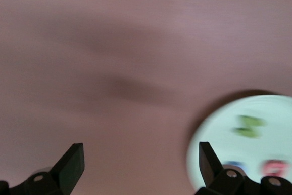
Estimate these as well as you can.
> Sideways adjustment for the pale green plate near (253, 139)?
16.0 centimeters right
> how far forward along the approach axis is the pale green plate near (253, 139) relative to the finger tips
11.7 centimeters
